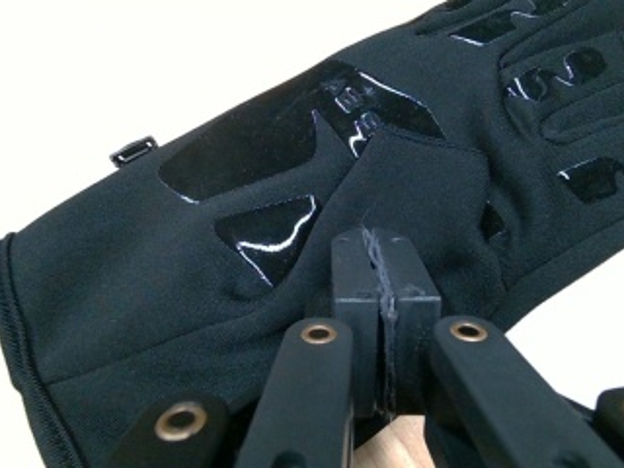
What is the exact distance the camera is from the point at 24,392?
0.098 meters

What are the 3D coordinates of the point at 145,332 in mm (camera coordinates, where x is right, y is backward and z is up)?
(-38, -97, -22)

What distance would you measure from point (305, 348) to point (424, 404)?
0.084 feet

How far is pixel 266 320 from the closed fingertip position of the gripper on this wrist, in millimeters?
31

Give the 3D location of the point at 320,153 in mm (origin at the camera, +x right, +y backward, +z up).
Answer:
(3, -127, 24)

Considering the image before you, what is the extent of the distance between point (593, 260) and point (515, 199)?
0.082 feet

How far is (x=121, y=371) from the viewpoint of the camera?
95mm

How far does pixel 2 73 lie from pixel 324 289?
0.554ft

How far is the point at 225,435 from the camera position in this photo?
56 mm

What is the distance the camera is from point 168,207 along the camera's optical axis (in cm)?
12.1

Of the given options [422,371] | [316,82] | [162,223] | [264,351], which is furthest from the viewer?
[316,82]

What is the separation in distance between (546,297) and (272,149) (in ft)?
0.285

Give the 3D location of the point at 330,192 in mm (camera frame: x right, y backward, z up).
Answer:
(5, -118, 12)

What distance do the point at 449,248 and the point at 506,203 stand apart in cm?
2.4

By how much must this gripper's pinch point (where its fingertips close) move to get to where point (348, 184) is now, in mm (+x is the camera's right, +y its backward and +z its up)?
(-4, -6, 20)

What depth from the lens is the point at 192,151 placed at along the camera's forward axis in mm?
132

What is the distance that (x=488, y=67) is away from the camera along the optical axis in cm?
14.2

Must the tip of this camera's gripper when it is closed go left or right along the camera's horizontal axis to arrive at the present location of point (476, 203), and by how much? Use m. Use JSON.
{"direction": "right", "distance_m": 0.031}

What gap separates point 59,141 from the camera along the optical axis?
160mm

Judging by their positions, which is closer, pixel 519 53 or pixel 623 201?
pixel 623 201

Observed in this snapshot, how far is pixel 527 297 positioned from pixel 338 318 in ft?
0.190

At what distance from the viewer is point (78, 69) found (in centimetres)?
17.4

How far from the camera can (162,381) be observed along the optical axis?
94 millimetres

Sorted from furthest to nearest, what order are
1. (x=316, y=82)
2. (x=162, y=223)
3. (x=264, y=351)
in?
(x=316, y=82), (x=162, y=223), (x=264, y=351)

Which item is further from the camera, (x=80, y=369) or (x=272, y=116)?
(x=272, y=116)

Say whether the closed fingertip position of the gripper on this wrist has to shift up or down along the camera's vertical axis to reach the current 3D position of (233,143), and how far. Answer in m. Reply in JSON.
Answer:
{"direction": "up", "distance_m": 0.035}

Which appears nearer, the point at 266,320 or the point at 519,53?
the point at 266,320
